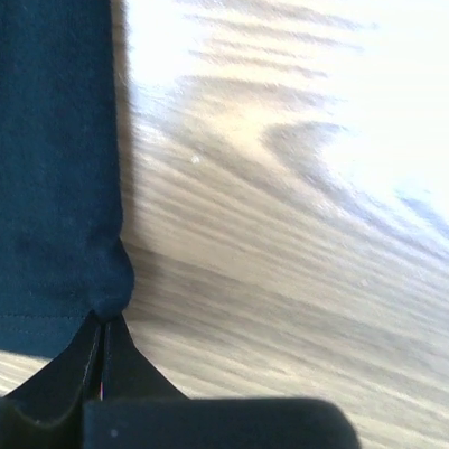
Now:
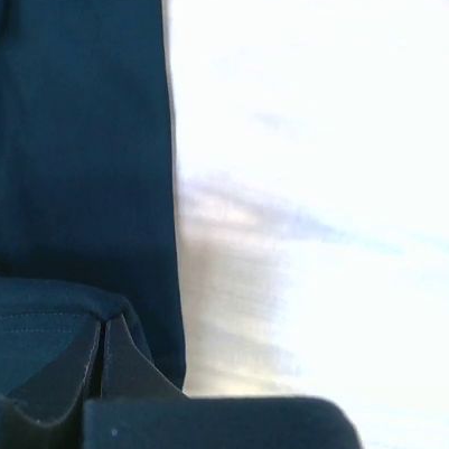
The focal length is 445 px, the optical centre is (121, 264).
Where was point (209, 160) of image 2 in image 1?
out of view
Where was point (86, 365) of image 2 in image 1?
on the gripper
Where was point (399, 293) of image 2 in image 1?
out of view
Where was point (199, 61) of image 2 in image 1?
out of view
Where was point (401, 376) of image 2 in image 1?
out of view
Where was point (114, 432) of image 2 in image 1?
on the gripper
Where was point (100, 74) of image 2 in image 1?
out of view
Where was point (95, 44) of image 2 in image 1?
out of view
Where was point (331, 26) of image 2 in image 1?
out of view
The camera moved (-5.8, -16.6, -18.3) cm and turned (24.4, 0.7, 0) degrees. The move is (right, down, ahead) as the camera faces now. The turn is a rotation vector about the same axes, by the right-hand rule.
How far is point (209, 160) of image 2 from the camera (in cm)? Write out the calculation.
Match in image 1: out of view, so can't triangulate
Depth ~ 23.1 cm
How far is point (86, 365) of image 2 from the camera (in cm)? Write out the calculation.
Match in image 1: it moves with the camera, so can't triangulate
Depth ~ 9.8 cm
